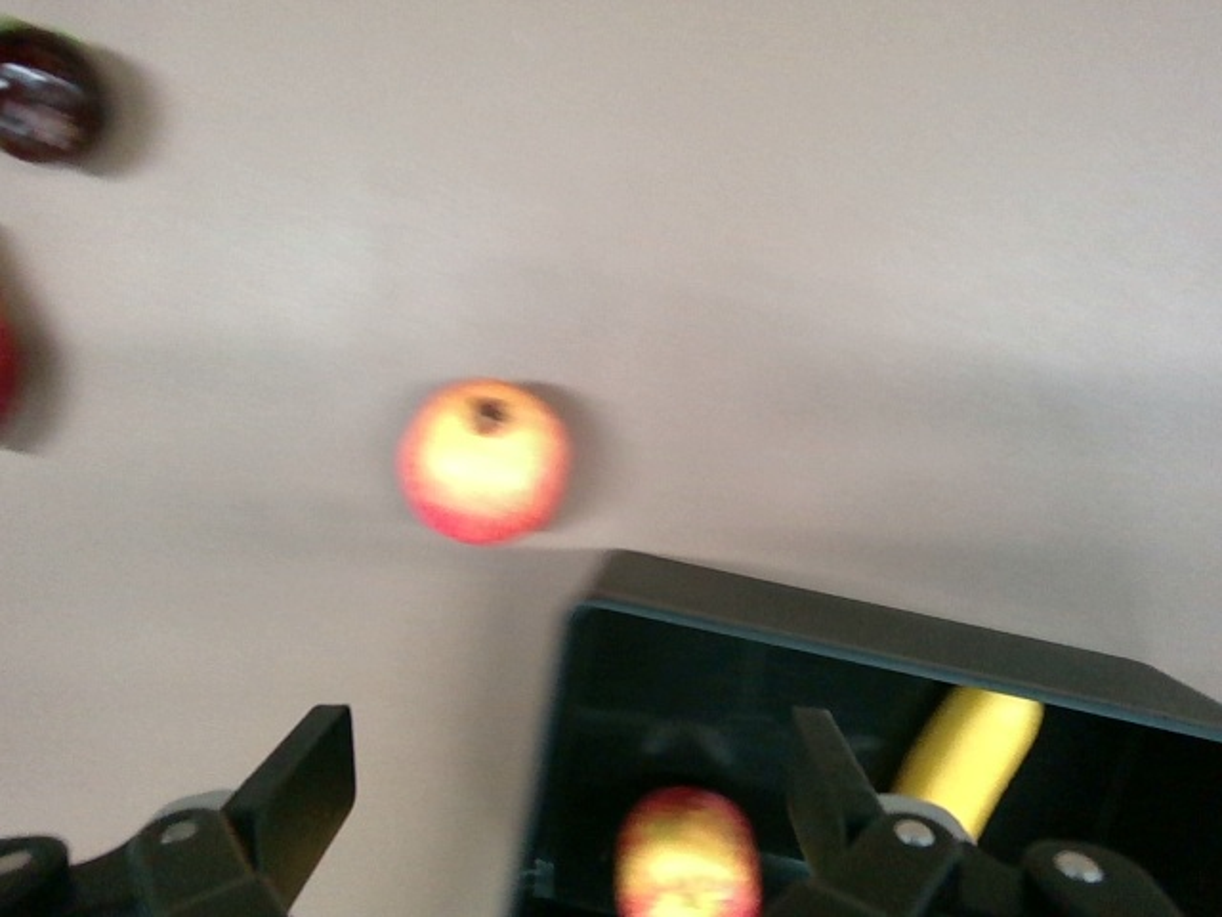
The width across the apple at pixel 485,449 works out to 7.6 centimetres.
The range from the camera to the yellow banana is 36.2 centimetres.
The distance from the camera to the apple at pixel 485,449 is 32.1 centimetres.
